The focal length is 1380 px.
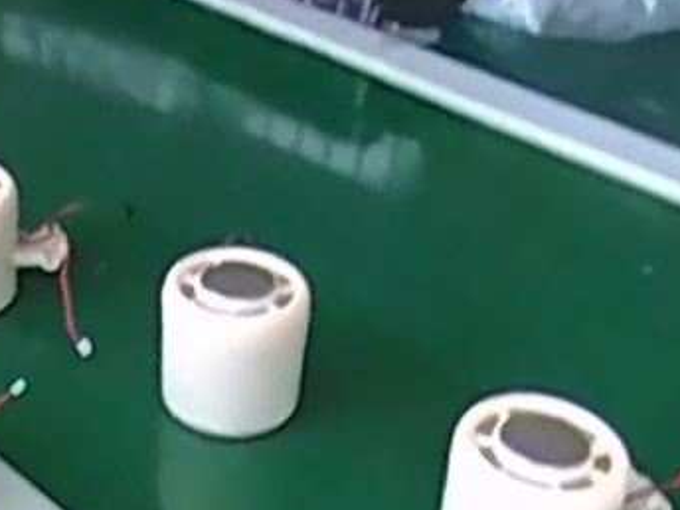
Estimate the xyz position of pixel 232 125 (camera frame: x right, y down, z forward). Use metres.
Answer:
(-0.080, -0.096, 1.018)

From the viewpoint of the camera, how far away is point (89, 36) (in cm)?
111.3

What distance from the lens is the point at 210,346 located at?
0.522 meters

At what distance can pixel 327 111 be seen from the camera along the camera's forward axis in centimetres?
100.0

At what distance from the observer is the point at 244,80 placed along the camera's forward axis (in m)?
1.016

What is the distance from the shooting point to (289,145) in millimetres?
1020

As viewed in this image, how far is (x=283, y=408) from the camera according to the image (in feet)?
1.792

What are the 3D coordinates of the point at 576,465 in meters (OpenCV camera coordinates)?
(0.075, 0.068, 0.462)

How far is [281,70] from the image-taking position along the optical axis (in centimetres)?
100.0

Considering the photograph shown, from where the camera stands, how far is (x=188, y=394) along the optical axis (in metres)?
0.535

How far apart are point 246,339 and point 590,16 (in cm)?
52.1

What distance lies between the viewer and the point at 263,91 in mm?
1014

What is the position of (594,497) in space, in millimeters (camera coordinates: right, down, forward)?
(80, 77, 453)
